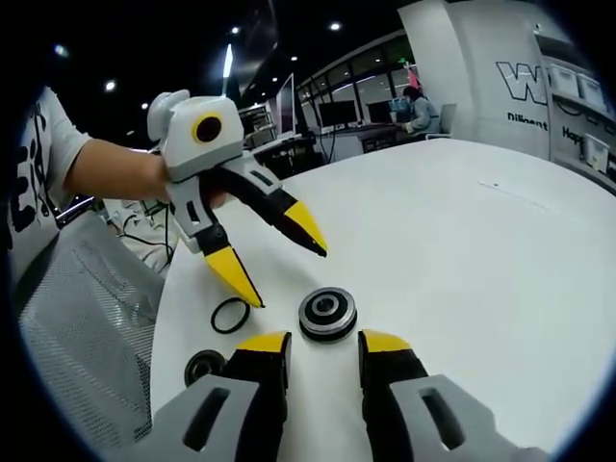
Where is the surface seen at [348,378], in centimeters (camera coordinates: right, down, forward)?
(2.0, 9.0, 10.5)

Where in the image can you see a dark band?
(314, 333)

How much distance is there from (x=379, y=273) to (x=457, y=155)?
56.1cm

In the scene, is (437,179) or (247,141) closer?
(437,179)

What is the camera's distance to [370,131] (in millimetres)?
1745

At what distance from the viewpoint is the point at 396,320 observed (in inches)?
5.32

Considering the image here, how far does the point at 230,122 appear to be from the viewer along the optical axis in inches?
5.58

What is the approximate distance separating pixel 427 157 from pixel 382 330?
55.2cm

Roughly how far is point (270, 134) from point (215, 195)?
3894 millimetres

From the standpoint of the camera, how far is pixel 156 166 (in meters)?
0.157

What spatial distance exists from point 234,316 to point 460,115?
2.305 meters

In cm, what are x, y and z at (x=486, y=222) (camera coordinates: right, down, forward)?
(22.0, -1.8, 19.7)

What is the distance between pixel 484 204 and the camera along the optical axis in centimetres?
23.2

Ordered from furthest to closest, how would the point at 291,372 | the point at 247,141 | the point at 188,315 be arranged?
the point at 247,141 → the point at 188,315 → the point at 291,372

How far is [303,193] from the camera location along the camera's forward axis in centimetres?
43.5

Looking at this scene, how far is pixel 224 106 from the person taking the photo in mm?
129

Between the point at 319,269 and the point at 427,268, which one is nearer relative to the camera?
the point at 427,268

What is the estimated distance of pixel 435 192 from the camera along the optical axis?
0.300 metres
